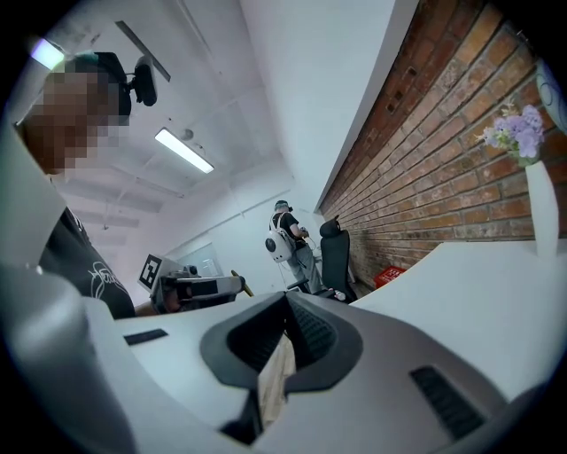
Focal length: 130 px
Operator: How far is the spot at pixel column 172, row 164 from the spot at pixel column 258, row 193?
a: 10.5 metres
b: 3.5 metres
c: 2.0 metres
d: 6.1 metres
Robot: c
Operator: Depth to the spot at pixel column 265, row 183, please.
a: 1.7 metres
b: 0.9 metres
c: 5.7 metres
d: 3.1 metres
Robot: d
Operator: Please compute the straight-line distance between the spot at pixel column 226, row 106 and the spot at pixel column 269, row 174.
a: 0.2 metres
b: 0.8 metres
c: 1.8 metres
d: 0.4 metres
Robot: c
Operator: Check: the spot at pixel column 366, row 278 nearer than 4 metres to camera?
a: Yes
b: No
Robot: a
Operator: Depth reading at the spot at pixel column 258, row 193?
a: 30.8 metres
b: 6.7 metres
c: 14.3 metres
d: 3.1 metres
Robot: d
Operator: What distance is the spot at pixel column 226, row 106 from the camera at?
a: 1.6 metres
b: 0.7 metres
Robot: a
